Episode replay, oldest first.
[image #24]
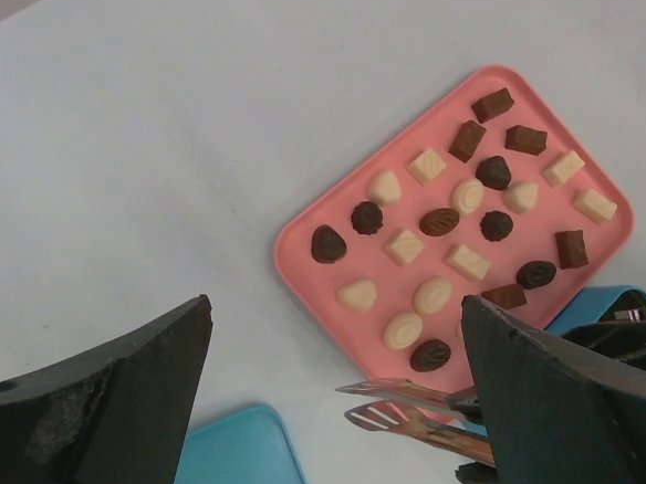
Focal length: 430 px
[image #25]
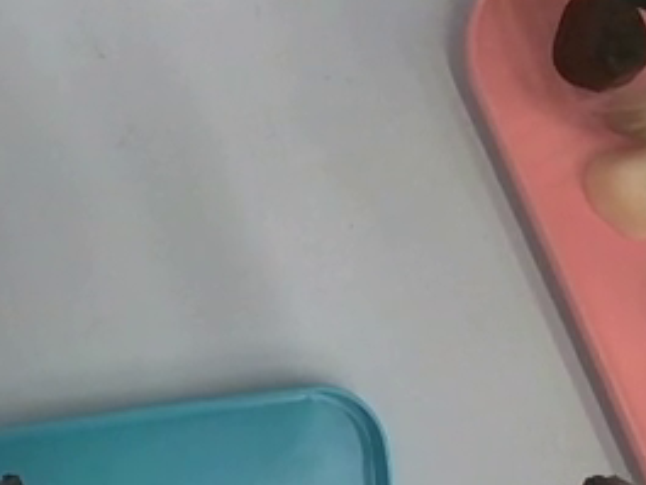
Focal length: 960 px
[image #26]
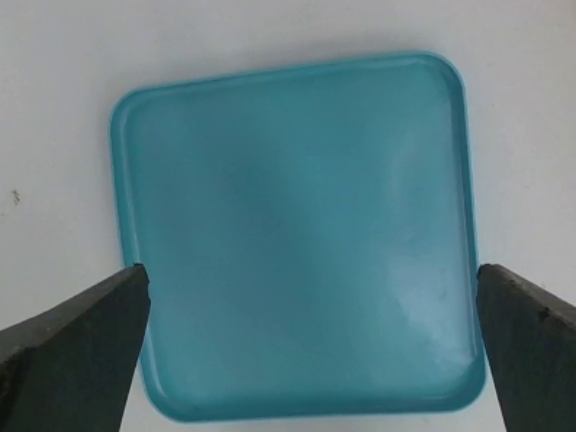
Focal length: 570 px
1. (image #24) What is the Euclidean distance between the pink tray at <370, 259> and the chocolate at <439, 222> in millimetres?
71 millimeters
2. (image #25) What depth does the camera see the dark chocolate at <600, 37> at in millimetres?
321 millimeters
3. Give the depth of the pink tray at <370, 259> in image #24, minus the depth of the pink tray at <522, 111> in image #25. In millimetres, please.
59 millimeters
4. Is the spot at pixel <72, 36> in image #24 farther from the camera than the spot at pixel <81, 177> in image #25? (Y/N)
Y
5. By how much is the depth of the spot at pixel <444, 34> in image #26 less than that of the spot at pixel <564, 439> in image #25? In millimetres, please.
46 millimeters
